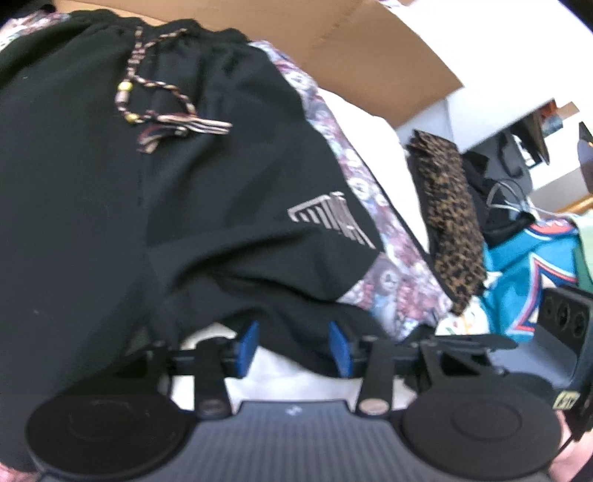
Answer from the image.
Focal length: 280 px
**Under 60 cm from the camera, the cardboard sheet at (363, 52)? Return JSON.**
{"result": true}

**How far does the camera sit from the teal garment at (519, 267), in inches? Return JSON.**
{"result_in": 17}

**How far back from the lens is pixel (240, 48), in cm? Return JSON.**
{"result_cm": 31}

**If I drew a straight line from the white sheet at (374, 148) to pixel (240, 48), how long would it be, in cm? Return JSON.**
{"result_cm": 27}

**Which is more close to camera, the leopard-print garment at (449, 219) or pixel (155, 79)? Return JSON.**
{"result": "pixel (155, 79)"}

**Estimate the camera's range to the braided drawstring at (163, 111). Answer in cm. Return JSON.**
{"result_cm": 21}

